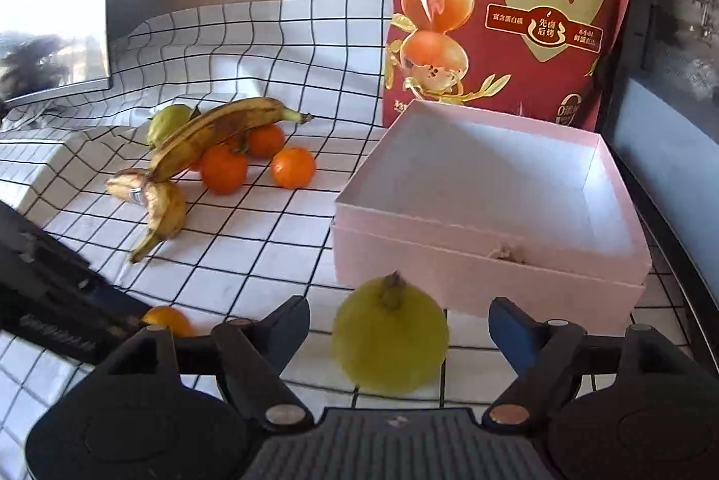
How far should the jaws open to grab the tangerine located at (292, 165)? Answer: 1.7 inches
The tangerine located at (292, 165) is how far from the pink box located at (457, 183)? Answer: 6.2 inches
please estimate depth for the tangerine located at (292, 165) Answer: 13.4 inches
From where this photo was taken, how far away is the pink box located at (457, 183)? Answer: 14.5 inches
